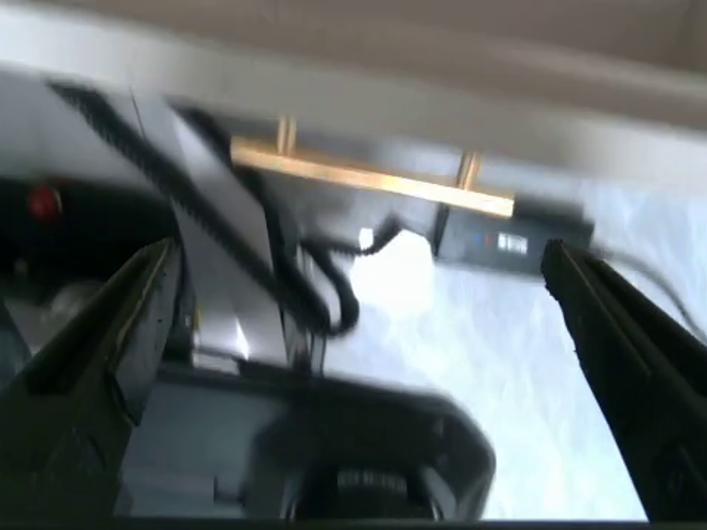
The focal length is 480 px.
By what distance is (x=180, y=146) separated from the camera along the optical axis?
438mm

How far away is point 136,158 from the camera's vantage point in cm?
42.8

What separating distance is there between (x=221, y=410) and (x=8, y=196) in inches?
14.42

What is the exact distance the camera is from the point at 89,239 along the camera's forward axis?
1.592 feet

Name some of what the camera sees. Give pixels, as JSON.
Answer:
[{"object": "gold bar handle", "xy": [368, 174]}]

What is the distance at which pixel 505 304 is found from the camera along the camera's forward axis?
30.87 inches

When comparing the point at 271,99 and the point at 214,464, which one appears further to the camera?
the point at 214,464

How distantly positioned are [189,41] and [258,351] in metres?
0.425

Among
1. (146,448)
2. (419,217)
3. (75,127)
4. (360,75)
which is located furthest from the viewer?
(419,217)

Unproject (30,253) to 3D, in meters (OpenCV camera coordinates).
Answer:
(-0.344, -0.012, 0.494)

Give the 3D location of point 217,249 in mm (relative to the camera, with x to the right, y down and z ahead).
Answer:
(-137, -15, 477)

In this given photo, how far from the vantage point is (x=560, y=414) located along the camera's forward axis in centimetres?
87.1

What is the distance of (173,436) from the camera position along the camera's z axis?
28.4cm

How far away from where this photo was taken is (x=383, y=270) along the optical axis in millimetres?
762

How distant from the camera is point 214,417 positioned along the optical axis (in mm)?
281

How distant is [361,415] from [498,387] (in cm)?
63.4

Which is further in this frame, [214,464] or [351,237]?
[351,237]

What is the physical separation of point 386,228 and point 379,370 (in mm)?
262
